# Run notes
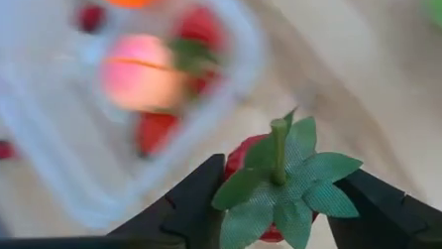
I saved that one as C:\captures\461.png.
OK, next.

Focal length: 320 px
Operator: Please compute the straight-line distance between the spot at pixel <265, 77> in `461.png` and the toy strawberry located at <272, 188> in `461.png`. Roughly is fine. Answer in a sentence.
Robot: I'd say 14 cm.
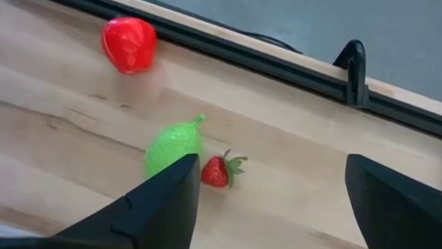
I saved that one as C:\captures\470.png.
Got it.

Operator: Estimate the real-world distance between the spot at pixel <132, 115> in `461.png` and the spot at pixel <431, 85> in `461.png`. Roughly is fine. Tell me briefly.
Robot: Around 22 cm, point to point.
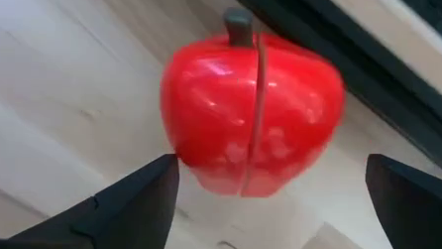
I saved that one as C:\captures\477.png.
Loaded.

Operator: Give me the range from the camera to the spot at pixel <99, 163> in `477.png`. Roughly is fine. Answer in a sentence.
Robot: The spot at pixel <99, 163> in `477.png` sits about 15 cm away.
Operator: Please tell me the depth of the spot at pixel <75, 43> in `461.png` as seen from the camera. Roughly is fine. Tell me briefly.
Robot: Close to 29 cm.
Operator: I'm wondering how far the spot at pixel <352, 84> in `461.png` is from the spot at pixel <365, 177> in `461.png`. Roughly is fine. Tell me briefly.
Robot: Best guess: 12 cm.
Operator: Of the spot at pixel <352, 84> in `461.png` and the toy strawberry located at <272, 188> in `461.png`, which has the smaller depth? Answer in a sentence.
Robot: The closer one is the toy strawberry located at <272, 188> in `461.png`.
